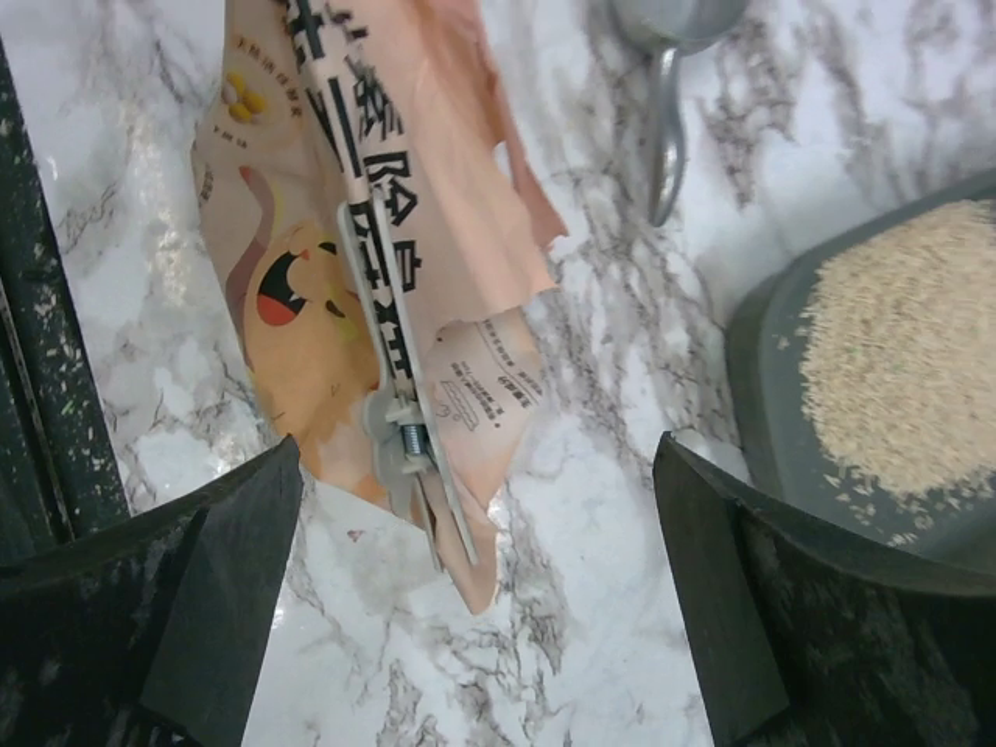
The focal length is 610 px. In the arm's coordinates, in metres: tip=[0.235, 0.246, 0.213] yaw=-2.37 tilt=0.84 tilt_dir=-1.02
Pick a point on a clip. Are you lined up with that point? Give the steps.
Clip: pixel (420, 455)
Spot straight below the gripper: (426, 410)
Error right in the image ≈ -0.007 m
Error up in the image ≈ -0.010 m
Image right, in the arm's axes = (cos(yaw), sin(yaw)) = (cos(-2.37), sin(-2.37)) = (-0.717, -0.697)
Image up, in the arm's axes = (-sin(yaw), cos(yaw)) = (0.697, -0.717)
Move = error right × image right + error up × image up = -0.007 × (-0.717, -0.697) + (-0.010) × (0.697, -0.717) = (-0.002, 0.012) m
New position = tip + move = (0.235, 0.246) + (-0.002, 0.012) = (0.233, 0.258) m
Distance to move = √((-0.002)² + 0.012²) = 0.012 m
Lined up (within 0.02 m)? 0.012 < 0.02, so yes
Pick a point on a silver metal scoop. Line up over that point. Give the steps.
Silver metal scoop: pixel (696, 30)
Spot straight below the gripper: (426, 410)
Error right in the image ≈ 0.159 m
Error up in the image ≈ 0.198 m
Image right, in the arm's axes = (cos(yaw), sin(yaw)) = (cos(-2.37), sin(-2.37)) = (-0.717, -0.697)
Image up, in the arm's axes = (-sin(yaw), cos(yaw)) = (0.697, -0.717)
Move = error right × image right + error up × image up = 0.159 × (-0.717, -0.697) + 0.198 × (0.697, -0.717) = (0.024, -0.253) m
New position = tip + move = (0.235, 0.246) + (0.024, -0.253) = (0.259, -0.007) m
Distance to move = √(0.024² + (-0.253)²) = 0.254 m
Lined up before moving (within 0.02 m)? 0.254 ≥ 0.02, so no
